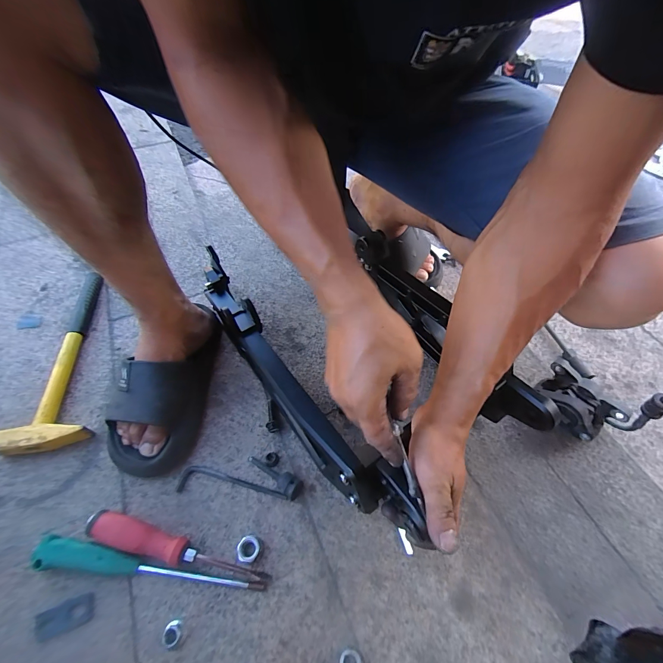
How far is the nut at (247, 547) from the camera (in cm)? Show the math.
Edge pixels: (249, 535), (249, 564)
Real span parallel to the image plane ≈ 3.3 cm
Span in pixels = 564 - 535 = 29 px
Focal length ≈ 340 px
Depth = focal length × real span / span in pixels = 340 × 3.3 / 29 = 38.7 cm
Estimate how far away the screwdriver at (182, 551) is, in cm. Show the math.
Edge pixels: (87, 521), (268, 581)
Real span parallel to the image plane ≈ 20.9 cm
Span in pixels = √((268 - 87)² + (581 - 521)²) = 191 px
Depth = focal length × real span / span in pixels = 340 × 20.9 / 191 = 37.2 cm
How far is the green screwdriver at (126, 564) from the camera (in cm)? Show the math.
Edge pixels: (31, 560), (263, 581)
Real span parallel to the image plane ≈ 25.4 cm
Span in pixels = √((263 - 31)² + (581 - 560)²) = 233 px
Depth = focal length × real span / span in pixels = 340 × 25.4 / 233 = 37.1 cm
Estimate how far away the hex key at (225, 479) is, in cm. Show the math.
Edge pixels: (176, 489), (286, 496)
Real span parallel to the image plane ≈ 13.9 cm
Span in pixels = √((286 - 176)² + (496 - 489)²) = 110 px
Depth = focal length × real span / span in pixels = 340 × 13.9 / 110 = 43.0 cm
